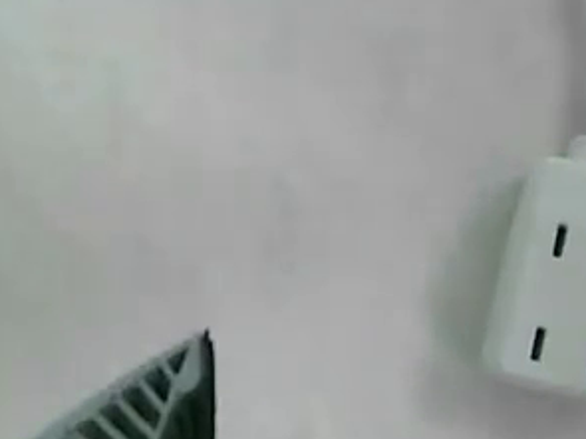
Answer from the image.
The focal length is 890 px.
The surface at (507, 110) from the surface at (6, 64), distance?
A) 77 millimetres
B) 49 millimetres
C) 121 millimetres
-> C) 121 millimetres
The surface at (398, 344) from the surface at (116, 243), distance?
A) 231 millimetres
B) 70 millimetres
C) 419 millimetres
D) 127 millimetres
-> B) 70 millimetres
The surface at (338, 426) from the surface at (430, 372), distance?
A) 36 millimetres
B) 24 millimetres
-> B) 24 millimetres
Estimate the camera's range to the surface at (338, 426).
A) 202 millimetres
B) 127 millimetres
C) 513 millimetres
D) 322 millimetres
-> A) 202 millimetres
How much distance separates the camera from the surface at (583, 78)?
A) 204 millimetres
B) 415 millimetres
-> A) 204 millimetres
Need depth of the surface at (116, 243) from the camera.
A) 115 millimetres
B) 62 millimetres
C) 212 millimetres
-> C) 212 millimetres
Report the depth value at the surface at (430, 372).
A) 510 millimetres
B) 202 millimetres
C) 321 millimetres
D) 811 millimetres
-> B) 202 millimetres
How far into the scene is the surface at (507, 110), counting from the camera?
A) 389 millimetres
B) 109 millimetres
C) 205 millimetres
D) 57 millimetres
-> C) 205 millimetres
